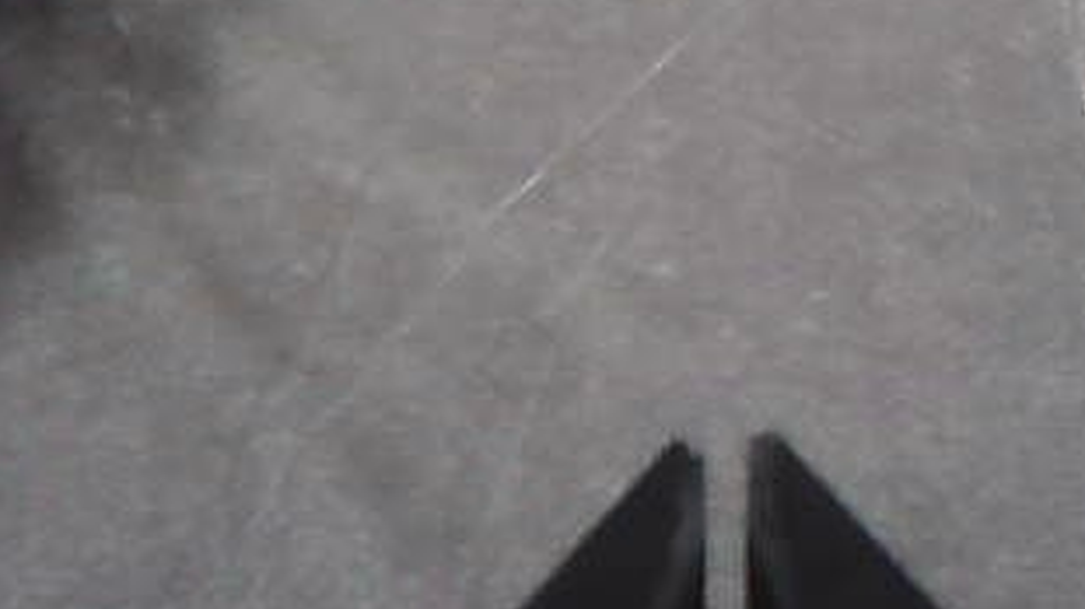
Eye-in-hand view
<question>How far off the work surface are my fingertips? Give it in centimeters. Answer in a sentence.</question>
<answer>The tool tip's height over the work surface is 11.7 centimetres.</answer>
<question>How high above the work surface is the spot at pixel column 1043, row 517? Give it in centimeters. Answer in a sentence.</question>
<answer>Relative to the work surface, the height of the spot at pixel column 1043, row 517 is 0.0 centimetres.</answer>
